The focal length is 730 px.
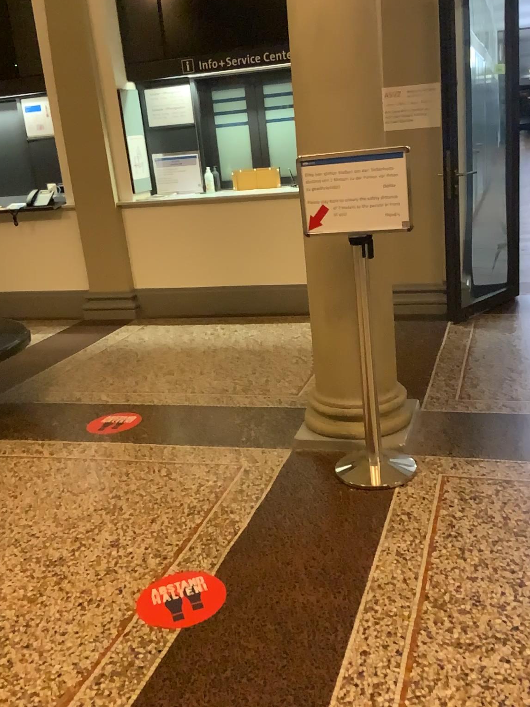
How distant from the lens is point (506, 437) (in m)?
3.38

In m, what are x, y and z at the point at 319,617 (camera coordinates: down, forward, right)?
(0.82, 2.30, 0.17)

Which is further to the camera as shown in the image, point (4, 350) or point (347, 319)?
point (4, 350)

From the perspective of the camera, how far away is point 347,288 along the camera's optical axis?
10.7ft

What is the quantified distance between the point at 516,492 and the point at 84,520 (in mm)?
1743

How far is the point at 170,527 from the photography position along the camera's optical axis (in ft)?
9.60

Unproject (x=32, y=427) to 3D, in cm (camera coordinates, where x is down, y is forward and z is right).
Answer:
(41, 414, -129)

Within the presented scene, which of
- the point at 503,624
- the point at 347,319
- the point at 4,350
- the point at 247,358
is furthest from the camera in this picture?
the point at 247,358

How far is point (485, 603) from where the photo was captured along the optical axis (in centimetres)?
228

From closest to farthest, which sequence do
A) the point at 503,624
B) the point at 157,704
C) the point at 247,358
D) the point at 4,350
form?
1. the point at 157,704
2. the point at 503,624
3. the point at 4,350
4. the point at 247,358

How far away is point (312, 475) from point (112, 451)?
1.08 meters

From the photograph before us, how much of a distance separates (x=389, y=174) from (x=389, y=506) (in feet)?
4.24

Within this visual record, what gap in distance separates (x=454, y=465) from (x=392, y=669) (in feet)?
4.17

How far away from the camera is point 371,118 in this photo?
3.06m

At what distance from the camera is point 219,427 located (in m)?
3.87

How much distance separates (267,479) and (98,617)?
104cm

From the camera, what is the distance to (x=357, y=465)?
10.5 ft

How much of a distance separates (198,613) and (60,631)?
0.44 metres

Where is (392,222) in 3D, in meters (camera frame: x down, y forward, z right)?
(-0.51, 2.82, 0.49)

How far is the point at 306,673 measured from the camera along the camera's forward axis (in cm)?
207

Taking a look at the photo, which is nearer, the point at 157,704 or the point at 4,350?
the point at 157,704

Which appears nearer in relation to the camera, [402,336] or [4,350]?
[4,350]

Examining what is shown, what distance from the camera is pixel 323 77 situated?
303cm
